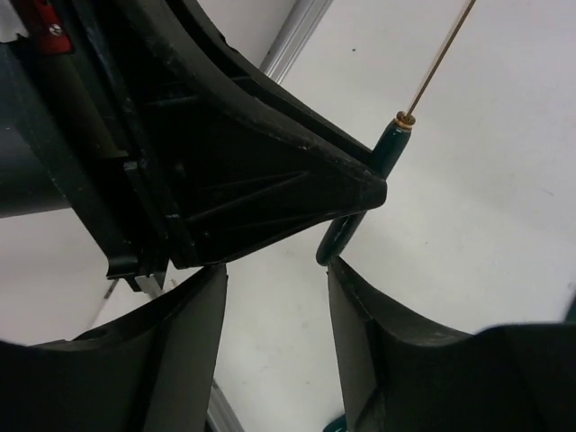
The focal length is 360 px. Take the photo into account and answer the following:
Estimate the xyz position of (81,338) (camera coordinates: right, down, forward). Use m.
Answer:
(-0.042, 0.024, 0.071)

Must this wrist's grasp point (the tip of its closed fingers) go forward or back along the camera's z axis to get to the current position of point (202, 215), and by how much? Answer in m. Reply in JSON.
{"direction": "back", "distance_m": 0.030}

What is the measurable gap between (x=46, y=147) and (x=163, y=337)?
0.181ft

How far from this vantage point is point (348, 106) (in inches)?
18.35

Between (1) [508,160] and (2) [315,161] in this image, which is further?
(1) [508,160]

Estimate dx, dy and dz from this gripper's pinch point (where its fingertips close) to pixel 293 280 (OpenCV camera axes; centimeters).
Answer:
(1.0, 5.9, 30.5)

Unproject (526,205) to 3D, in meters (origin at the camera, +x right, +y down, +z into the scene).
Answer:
(0.214, -0.012, 0.317)

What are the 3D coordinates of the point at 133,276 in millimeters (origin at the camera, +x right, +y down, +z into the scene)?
(-49, 18, 112)

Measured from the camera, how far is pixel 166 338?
0.076 meters

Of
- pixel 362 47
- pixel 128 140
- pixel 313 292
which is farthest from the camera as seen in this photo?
pixel 362 47

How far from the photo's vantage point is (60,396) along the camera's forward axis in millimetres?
47

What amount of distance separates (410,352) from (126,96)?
0.083 metres

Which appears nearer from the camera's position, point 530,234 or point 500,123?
point 530,234

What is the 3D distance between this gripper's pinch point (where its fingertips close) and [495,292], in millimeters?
257

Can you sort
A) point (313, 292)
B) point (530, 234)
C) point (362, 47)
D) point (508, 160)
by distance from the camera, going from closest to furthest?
1. point (530, 234)
2. point (508, 160)
3. point (313, 292)
4. point (362, 47)

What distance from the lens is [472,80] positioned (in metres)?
0.374

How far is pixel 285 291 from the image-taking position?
0.457 m

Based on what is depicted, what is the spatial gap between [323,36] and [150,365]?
1.814 feet

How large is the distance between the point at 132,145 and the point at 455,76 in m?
0.392

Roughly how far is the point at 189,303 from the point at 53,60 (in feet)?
0.214

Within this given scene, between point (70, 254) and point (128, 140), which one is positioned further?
point (70, 254)

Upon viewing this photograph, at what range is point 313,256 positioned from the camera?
1.458 ft

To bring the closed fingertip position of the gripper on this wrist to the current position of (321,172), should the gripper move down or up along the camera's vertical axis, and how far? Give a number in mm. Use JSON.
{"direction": "up", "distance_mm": 35}

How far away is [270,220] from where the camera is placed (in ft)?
0.434

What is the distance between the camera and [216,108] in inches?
3.82

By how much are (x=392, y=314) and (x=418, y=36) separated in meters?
0.440

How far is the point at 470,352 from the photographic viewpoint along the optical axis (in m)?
0.038
